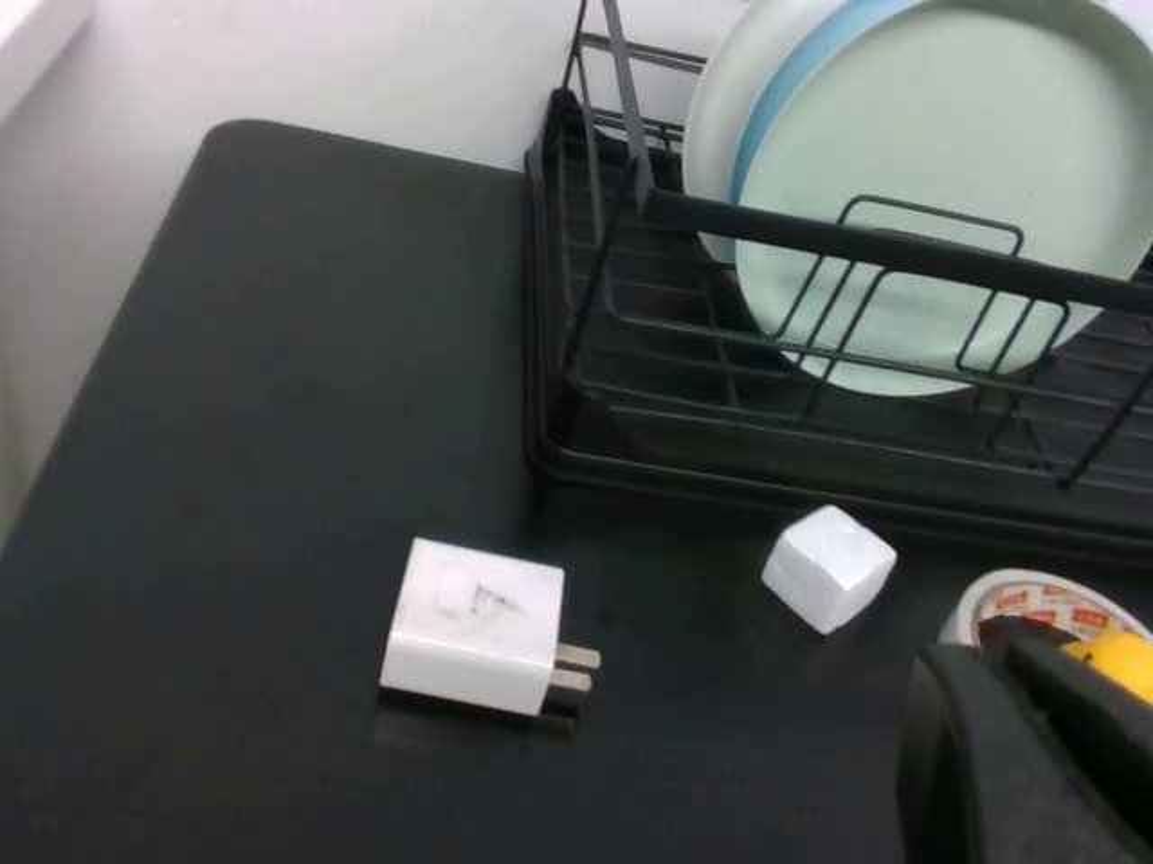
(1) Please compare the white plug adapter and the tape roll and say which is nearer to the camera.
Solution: white plug adapter
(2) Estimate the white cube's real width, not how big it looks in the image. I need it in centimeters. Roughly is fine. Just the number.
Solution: 4
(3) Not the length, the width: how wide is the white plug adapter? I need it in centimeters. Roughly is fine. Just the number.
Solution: 7
